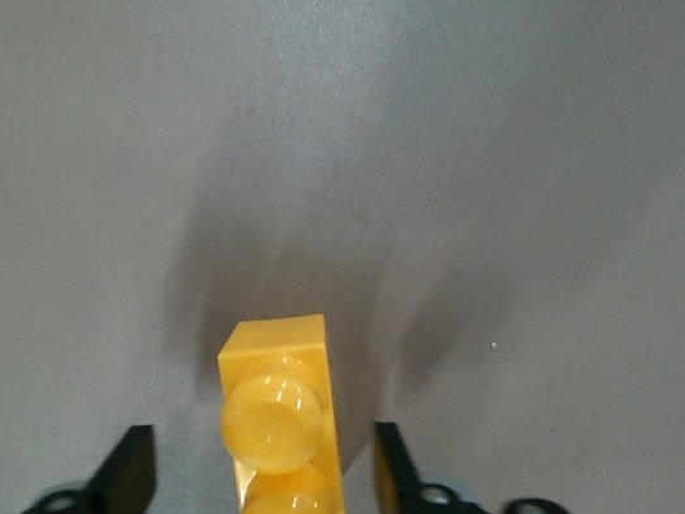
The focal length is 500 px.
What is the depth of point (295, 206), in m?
0.169
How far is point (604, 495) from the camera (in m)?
0.175
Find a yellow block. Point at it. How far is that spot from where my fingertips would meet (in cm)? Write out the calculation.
Where the fingertips would meet: at (264, 444), depth ~ 16.4 cm
Yellow block: at (273, 365), depth ~ 13.5 cm
Ahead = object depth - fingertip depth = 13.5 - 16.4 = -2.9 cm
Right of the fingertips ~ 0.4 cm
Down from the fingertips ~ -3.3 cm
Straight-line distance = sqrt(ahead**2 + right**2 + down**2) = sqrt((-2.9)**2 + 0.4**2 + (-3.3)**2) = 4.4 cm
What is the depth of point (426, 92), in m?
0.164
